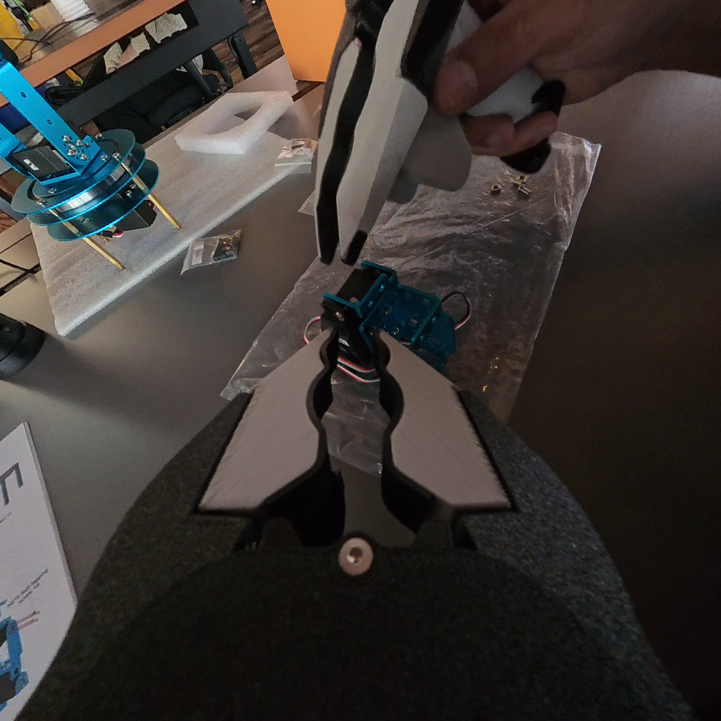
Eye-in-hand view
extra depth of the plastic bag at pixel [487, 249] over the surface at [279, 410] ... 12.8 centimetres
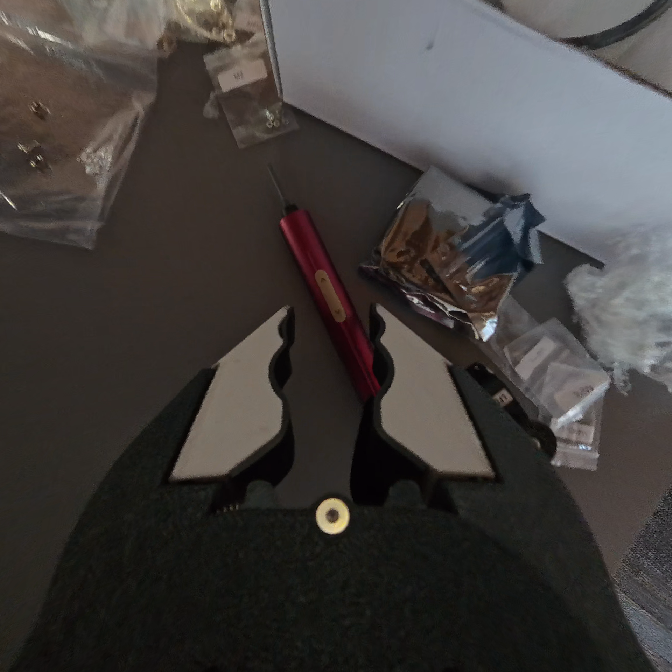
extra depth of the surface at [75, 313] over the white box at pixel [454, 91] ... 4.1 centimetres
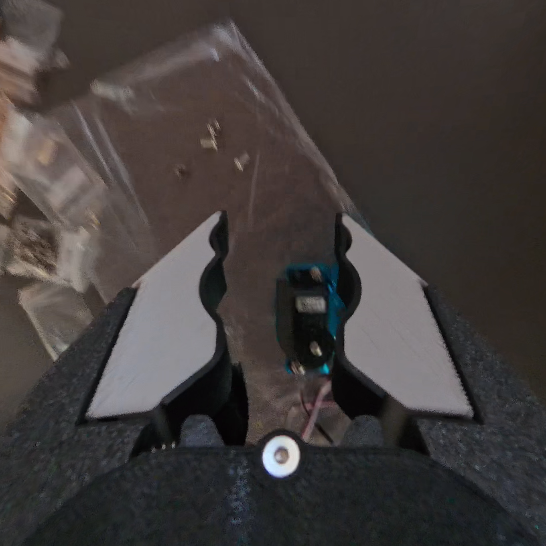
extra depth of the surface at [144, 78] over the blue bracket at pixel [307, 316] ... 3.3 centimetres
